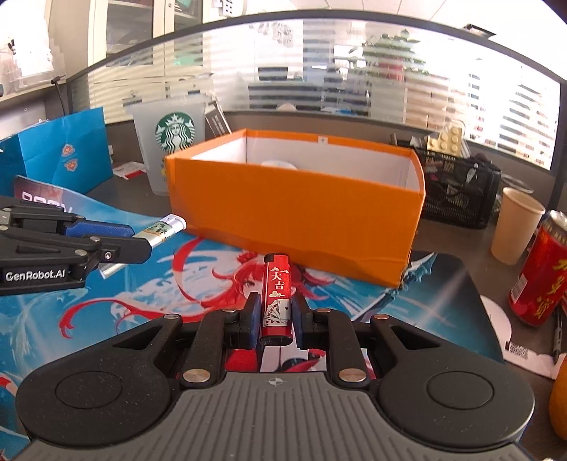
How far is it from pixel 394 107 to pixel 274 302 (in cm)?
46.1

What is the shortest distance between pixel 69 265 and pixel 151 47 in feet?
2.27

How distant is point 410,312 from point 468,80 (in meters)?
0.45

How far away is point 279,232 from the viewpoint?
0.890 feet

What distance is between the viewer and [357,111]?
1.489 feet

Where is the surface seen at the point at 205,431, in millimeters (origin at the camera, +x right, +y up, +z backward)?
(-13, -37, -39)

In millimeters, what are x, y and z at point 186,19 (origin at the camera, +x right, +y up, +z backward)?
(-476, 1184, -1029)

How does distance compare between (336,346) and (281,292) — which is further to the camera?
(281,292)

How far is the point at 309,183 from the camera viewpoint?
23.4cm

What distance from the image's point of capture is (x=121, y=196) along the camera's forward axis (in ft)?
1.57

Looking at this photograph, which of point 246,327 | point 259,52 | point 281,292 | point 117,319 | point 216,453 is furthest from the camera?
point 259,52

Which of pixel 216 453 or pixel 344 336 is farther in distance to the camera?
pixel 344 336

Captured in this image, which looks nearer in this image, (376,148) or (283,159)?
(376,148)

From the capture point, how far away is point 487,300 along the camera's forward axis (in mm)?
219

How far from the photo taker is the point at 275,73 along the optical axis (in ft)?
1.54

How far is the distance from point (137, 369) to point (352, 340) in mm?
61

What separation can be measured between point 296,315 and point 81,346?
0.688 ft

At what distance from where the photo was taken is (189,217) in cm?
32.3

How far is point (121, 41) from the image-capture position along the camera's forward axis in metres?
0.73

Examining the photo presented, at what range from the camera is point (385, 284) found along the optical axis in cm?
25.1

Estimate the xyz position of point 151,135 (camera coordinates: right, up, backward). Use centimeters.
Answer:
(-21.2, 17.3, -40.3)

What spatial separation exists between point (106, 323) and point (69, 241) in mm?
140

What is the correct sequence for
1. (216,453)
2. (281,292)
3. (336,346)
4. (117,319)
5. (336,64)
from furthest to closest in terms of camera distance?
(336,64), (117,319), (281,292), (336,346), (216,453)
